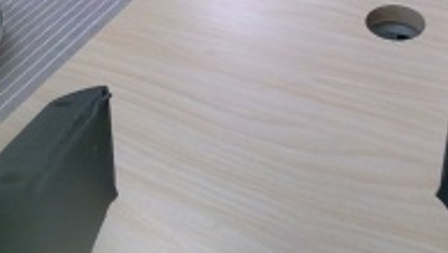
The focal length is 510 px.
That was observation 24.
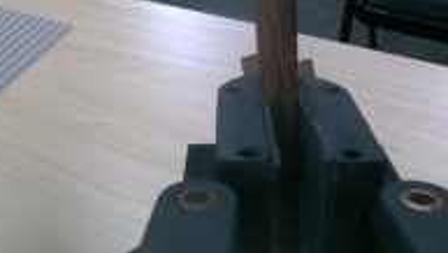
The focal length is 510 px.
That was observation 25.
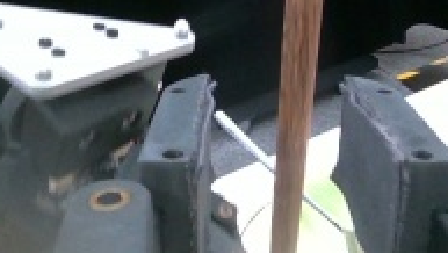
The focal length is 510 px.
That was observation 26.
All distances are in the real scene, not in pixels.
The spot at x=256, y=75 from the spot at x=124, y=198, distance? Approximately 1.455m.
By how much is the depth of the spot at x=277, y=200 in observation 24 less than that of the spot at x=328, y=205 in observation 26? 0.079m.
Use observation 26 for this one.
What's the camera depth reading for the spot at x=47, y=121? Approximately 0.164m.
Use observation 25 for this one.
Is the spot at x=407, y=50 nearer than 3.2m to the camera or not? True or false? True.
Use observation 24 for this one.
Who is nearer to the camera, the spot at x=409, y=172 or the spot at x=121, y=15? The spot at x=409, y=172.
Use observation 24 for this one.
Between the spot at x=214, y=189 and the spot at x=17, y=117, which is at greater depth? The spot at x=17, y=117.
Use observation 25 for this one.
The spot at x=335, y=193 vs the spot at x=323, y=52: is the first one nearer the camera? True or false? True.
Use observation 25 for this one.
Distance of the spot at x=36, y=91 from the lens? Approximately 0.467m.
